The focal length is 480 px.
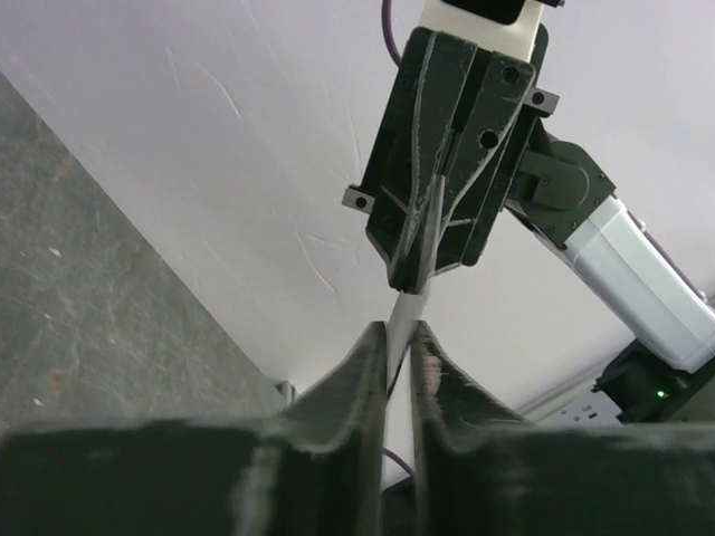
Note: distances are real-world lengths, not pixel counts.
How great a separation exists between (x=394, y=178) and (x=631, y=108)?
526mm

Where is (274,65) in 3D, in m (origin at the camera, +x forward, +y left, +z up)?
(0.552, 0.092, 0.228)

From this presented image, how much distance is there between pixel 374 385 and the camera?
0.302 ft

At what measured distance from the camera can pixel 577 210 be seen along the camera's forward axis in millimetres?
315

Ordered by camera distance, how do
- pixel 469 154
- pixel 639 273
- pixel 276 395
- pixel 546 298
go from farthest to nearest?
pixel 546 298 > pixel 276 395 > pixel 639 273 > pixel 469 154

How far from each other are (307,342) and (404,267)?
0.546m

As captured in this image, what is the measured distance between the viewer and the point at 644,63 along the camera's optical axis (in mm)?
578

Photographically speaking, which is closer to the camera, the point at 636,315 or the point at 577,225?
the point at 577,225

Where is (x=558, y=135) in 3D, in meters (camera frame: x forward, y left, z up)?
(0.606, -0.262, 0.173)

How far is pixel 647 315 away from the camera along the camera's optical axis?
0.357 metres

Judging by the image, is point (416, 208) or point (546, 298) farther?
point (546, 298)

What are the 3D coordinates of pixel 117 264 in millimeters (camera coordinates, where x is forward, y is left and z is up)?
(494, 232, 4)

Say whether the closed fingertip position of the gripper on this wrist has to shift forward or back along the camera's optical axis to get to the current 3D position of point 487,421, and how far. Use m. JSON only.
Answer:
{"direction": "back", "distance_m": 0.079}

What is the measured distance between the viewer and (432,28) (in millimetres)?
232

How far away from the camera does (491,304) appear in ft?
2.344

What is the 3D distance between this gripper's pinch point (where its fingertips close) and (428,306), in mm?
564

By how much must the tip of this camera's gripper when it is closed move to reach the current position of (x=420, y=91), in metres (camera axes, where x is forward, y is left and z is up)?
(0.067, -0.016, 0.099)

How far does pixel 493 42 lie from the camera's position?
230mm

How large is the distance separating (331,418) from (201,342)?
0.514 m

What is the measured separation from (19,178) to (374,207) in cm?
35.1

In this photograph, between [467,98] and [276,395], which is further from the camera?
[276,395]

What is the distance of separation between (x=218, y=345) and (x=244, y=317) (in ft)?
0.253

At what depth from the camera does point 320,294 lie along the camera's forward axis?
676mm

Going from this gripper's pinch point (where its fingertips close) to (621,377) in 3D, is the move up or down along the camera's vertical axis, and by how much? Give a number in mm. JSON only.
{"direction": "down", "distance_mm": 83}

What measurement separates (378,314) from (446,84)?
51.0 centimetres

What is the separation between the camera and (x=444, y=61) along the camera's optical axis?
215mm

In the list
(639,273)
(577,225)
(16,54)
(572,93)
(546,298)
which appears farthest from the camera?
(546,298)
